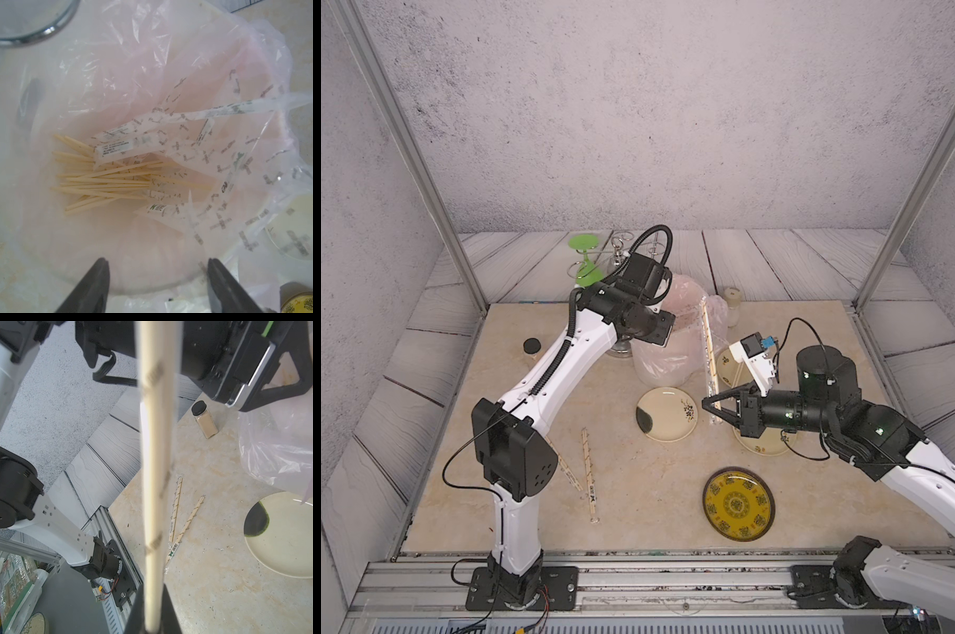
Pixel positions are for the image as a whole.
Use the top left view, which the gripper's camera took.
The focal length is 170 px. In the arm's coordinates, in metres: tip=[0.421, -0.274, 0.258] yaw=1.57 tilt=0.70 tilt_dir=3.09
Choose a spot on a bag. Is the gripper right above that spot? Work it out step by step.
Bag: at (141, 68)
Where the gripper would land: (148, 226)
Error right in the image ≈ -0.009 m
Error up in the image ≈ 0.155 m
Image right, in the arm's axes = (cos(yaw), sin(yaw)) = (cos(1.57), sin(1.57)) = (0.001, 1.000)
Image up, in the arm's axes = (-sin(yaw), cos(yaw)) = (-1.000, 0.001)
Move = error right · image right + error up · image up = -0.009 · (0.001, 1.000) + 0.155 · (-1.000, 0.001) = (-0.155, -0.009) m
New position = tip + move = (0.421, -0.274) + (-0.155, -0.009) = (0.266, -0.283) m
Distance to move = √((-0.155)² + (-0.009)²) = 0.155 m
Lined up (within 0.02 m)? 0.155 ≥ 0.02, so no
